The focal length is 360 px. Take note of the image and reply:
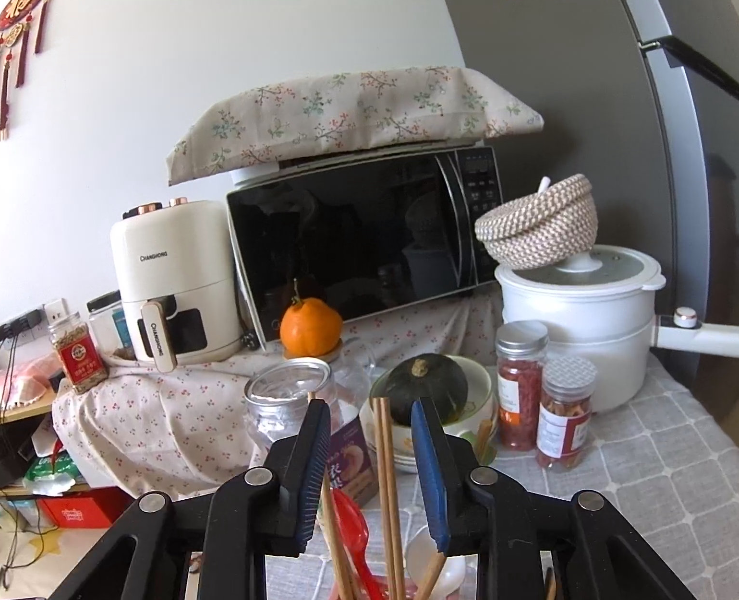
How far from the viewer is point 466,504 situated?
2.36 inches

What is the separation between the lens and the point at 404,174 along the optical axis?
1.786 feet

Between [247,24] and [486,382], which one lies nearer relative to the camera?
[486,382]

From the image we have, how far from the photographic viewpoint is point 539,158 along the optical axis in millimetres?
682

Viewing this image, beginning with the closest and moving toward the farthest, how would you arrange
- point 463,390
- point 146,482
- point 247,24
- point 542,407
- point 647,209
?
1. point 542,407
2. point 463,390
3. point 647,209
4. point 146,482
5. point 247,24

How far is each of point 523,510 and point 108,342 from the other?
81.8 cm

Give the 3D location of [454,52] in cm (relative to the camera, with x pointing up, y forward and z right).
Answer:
(69.0, 80.5, 23.2)

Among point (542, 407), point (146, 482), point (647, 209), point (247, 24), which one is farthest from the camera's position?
point (247, 24)

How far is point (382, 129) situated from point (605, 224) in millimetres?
440

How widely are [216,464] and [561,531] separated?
2.207 feet

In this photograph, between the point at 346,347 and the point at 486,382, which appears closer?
the point at 486,382

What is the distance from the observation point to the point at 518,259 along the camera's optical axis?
421mm

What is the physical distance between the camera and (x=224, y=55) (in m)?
0.689

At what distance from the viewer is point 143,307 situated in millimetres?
493

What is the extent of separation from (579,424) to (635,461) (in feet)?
0.349

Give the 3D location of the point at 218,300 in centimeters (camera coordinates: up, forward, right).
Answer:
(0.2, 60.3, -27.1)

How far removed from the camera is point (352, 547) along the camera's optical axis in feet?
0.580

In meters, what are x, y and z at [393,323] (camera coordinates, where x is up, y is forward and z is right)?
(-0.043, 0.642, 0.043)

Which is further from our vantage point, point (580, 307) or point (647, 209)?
point (647, 209)

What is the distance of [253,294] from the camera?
53.2 cm

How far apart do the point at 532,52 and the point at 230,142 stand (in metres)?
0.628

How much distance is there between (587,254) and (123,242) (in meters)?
0.731

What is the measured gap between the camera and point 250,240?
513 mm
